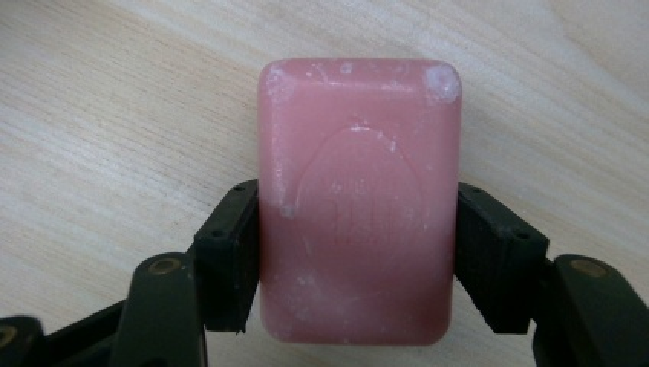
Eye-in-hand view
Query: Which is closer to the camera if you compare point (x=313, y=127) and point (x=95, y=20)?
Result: point (x=313, y=127)
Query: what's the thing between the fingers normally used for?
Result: It's normally used for washing hands or body.
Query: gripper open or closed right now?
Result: Partly open, closed around an object
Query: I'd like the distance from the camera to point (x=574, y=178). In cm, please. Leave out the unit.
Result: 11
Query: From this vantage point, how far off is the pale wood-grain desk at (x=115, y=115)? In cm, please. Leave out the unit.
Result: 11
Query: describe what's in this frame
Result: A pink bar of soap with some whitish marks sits between two black gripper fingers above a pale wood-grain surface.
